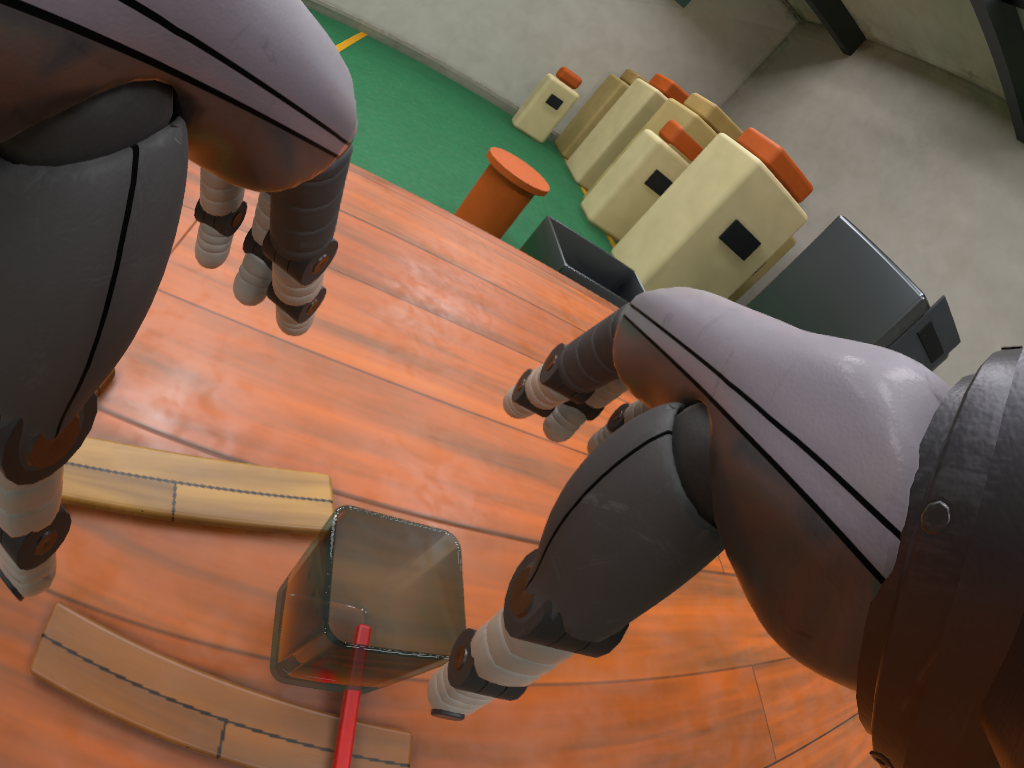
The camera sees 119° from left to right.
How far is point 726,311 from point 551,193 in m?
4.942

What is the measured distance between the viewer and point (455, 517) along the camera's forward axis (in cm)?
42.1

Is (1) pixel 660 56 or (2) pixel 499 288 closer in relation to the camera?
(2) pixel 499 288

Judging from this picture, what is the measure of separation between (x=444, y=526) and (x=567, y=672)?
0.552 feet

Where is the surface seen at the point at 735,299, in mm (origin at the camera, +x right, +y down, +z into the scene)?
(2298, -869, 4689)

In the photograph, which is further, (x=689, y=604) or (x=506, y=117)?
(x=506, y=117)

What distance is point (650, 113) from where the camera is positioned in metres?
5.016

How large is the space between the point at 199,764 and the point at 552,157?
21.784 feet

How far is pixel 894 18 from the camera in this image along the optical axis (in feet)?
10.715

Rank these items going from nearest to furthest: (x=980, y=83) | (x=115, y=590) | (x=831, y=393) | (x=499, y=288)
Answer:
(x=831, y=393) → (x=115, y=590) → (x=499, y=288) → (x=980, y=83)

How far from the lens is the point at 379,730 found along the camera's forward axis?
0.252m

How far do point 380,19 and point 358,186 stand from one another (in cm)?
664.1

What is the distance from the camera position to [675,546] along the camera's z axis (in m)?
0.073

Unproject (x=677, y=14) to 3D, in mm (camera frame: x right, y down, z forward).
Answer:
(2371, -5294, 5437)

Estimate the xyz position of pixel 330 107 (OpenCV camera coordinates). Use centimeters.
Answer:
(-2.9, -4.5, 6.8)

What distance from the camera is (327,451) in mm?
384

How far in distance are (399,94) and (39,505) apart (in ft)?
16.464

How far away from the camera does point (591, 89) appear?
628.8 cm

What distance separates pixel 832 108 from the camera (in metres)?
4.615

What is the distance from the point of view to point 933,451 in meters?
0.039

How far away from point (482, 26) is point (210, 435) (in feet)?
23.343

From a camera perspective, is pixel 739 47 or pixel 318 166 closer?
pixel 318 166

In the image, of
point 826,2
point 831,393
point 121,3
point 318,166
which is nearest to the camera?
point 121,3
